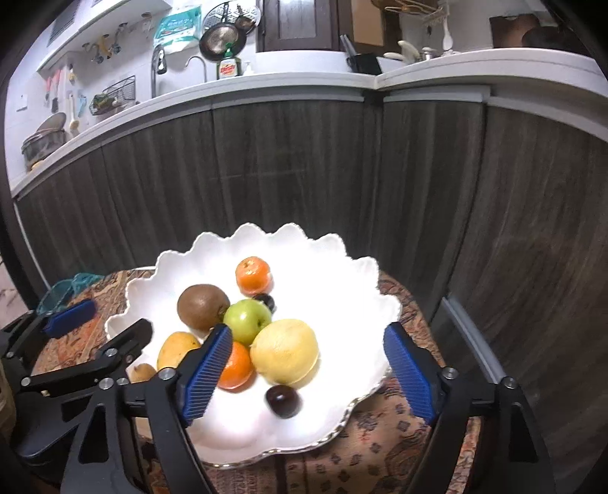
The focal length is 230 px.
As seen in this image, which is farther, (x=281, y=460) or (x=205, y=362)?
(x=281, y=460)

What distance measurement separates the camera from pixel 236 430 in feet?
0.496

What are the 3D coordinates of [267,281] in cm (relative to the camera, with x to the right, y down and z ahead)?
(-4.9, 2.4, 28.2)

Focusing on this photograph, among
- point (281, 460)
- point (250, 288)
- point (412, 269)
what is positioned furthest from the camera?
point (412, 269)

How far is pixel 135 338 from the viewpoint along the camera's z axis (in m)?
0.111

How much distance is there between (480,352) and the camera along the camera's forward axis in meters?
0.263

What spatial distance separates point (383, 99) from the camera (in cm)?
47.3

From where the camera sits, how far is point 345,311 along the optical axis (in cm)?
23.8

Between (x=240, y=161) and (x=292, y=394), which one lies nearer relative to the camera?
(x=292, y=394)

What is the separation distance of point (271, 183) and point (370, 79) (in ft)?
1.292

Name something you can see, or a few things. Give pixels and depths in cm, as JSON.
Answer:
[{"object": "white scalloped bowl", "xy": [184, 258], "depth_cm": 27.9}]

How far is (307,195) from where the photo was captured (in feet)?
2.109

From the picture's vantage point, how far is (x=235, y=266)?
308 mm

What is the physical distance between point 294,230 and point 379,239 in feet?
1.412

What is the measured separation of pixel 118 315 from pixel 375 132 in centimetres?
67.2

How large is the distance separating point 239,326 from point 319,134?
0.530 meters

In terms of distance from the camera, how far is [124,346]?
3.88 inches

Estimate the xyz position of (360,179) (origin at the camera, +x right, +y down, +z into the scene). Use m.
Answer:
(0.152, -0.233, 0.630)
